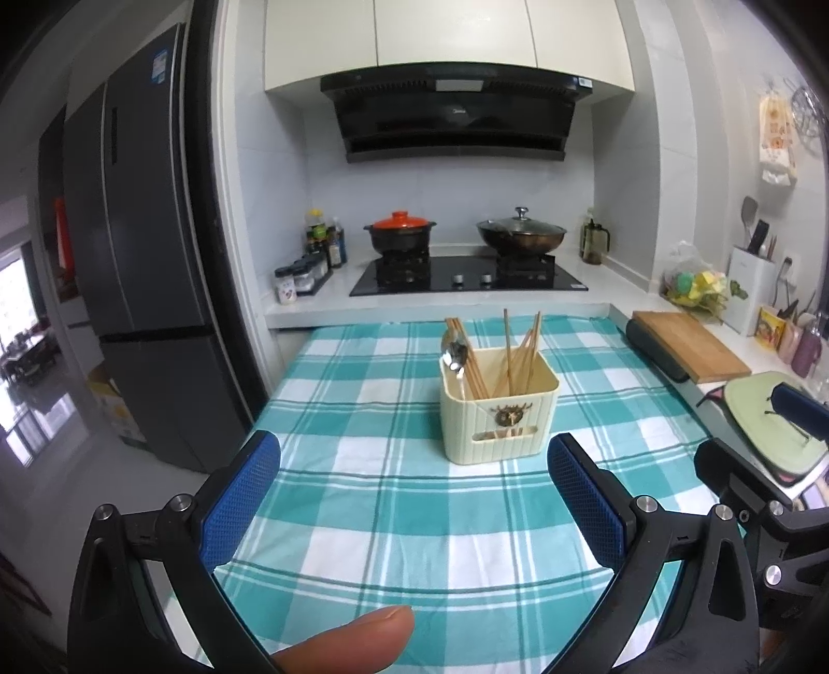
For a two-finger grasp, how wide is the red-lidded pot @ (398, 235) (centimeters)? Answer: Looks like 20.1 centimeters.
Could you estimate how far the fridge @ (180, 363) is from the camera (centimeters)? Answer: Roughly 92.1 centimeters.
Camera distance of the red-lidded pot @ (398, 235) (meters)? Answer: I'd say 0.995 meters.
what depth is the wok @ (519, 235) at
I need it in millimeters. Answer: About 911 millimeters from the camera.
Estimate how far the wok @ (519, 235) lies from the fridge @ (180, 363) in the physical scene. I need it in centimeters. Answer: Best guess: 122.5 centimeters.
